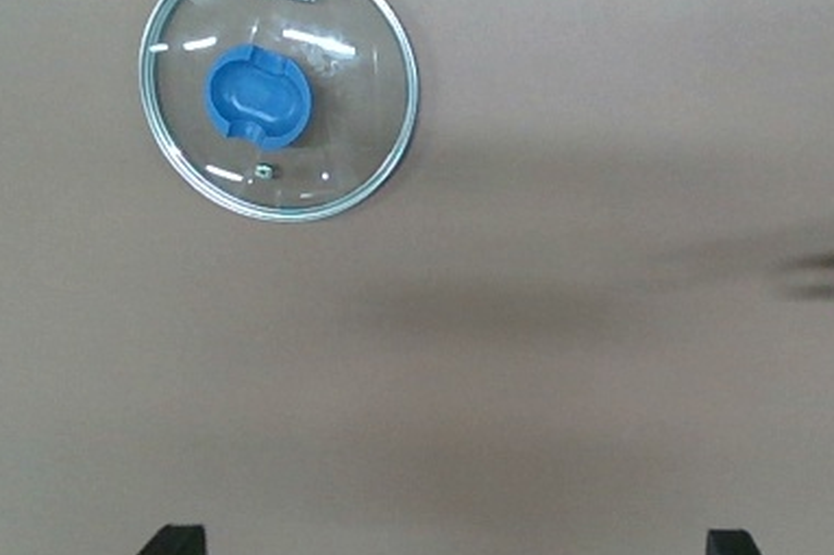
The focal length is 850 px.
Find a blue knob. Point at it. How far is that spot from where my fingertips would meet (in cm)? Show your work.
Where the fingertips would meet: pixel (461, 543), depth ≈ 16.4 cm
Blue knob: pixel (258, 85), depth ≈ 49.6 cm
Ahead = object depth - fingertip depth = 49.6 - 16.4 = 33.2 cm
Right of the fingertips ≈ -14.0 cm
Down from the fingertips ≈ -14.4 cm
Straight-line distance = √(ahead² + right² + down²) = √(33.2² + (-14.0)² + (-14.4)²) = 38.8 cm
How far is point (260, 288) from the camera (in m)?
0.57
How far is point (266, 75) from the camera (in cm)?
49.7
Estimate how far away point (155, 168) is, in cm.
54.5
